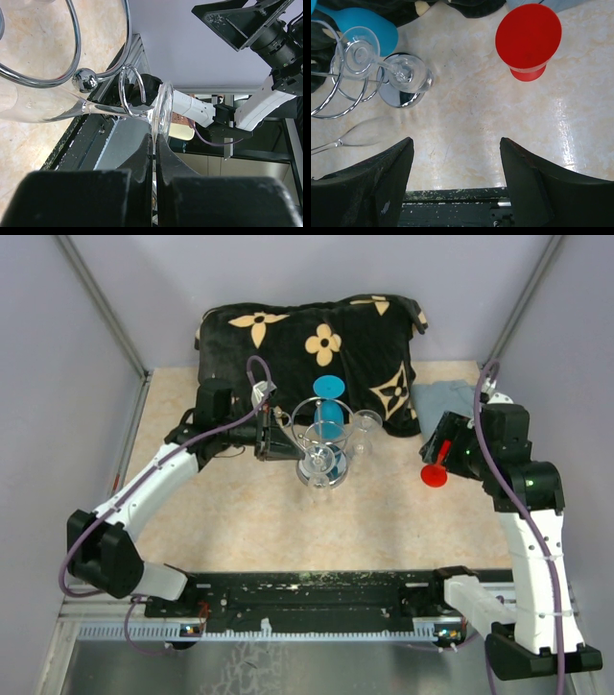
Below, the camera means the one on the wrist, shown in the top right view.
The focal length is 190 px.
Prompt: The surface at (327,30) is how far from the camera? (Unit: cm) Round it. Don't use digits.
Response: forty-five centimetres

Prompt: Give the depth of the surface at (527,191) relative to the camera. (Unit: cm) Round it. Don't use digits.
Response: nine centimetres

Prompt: Need the farther of the surface at (454,163) and the surface at (325,183) from the camera.
Response: the surface at (454,163)

Prompt: Please tell me the depth of the surface at (434,102) as seen from the camera. (Unit: cm) Round it. Don't use digits.
Response: forty-seven centimetres

Prompt: depth from camera for the surface at (487,203)
(Unit: cm) Round it. Don't use digits.
Response: forty-four centimetres

Prompt: distance from camera to the surface at (573,153)? (Unit: cm) Round it. Don't use digits.
Response: thirty-eight centimetres

Prompt: Not the pixel distance, the real one: how far is the surface at (527,191) from the surface at (487,203)? (Unit: cm) Round it. Don't use digits.
Response: thirty-nine centimetres

Prompt: Report the point-to-point distance between the surface at (327,30) and the surface at (325,183). (Unit: cm) Round it. Don't use digits.
Response: fifty-three centimetres

